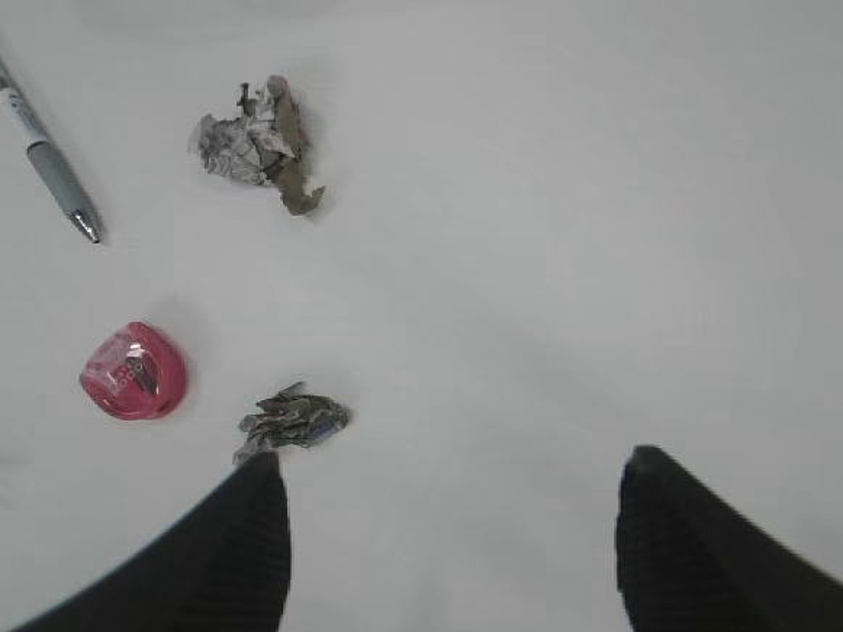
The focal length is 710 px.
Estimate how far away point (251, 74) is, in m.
0.337
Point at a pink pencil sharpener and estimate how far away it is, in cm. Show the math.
Location: (135, 377)
Opposite edges: (104, 343), (170, 410)
Apparent size = √((170 - 104)² + (410 - 343)²) = 94 px
Real size ≈ 4.1 cm
Depth = focal length · real size / apparent size = 710 · 4.1 / 94 = 31.0 cm
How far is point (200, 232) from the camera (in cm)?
33.1
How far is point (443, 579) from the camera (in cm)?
30.4
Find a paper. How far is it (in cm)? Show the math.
Location: (254, 148)
Opposite edges: (206, 170), (307, 138)
Apparent size = √((307 - 206)² + (170 - 138)²) = 106 px
Real size ≈ 4.6 cm
Depth = focal length · real size / apparent size = 710 · 4.6 / 106 = 30.8 cm
